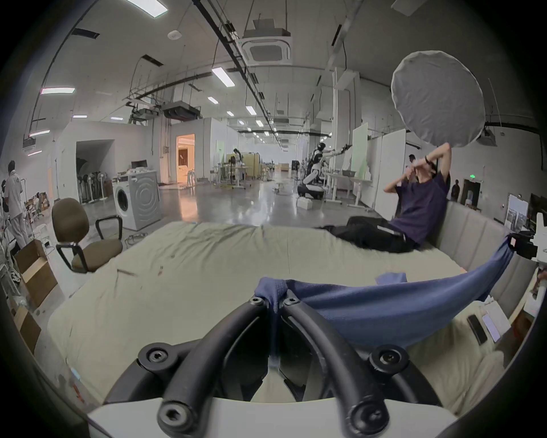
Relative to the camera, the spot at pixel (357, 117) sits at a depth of 4.8 metres.
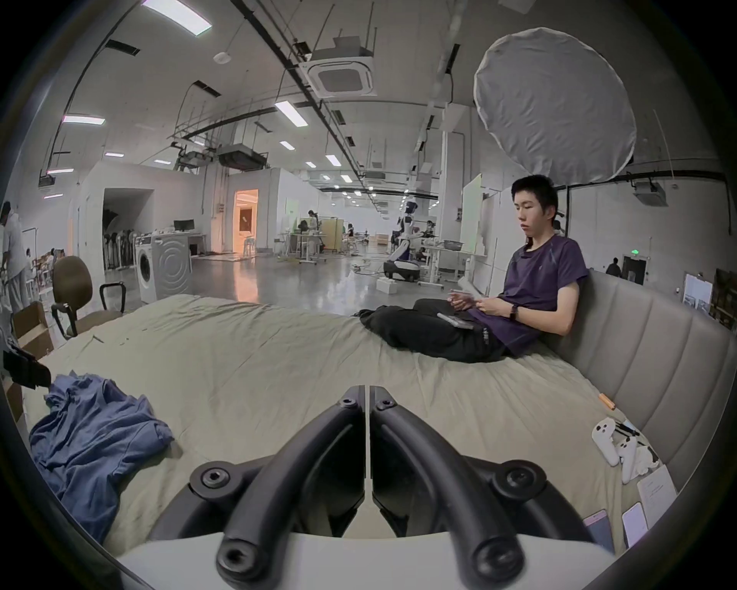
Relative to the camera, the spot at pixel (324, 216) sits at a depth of 6.8 metres.
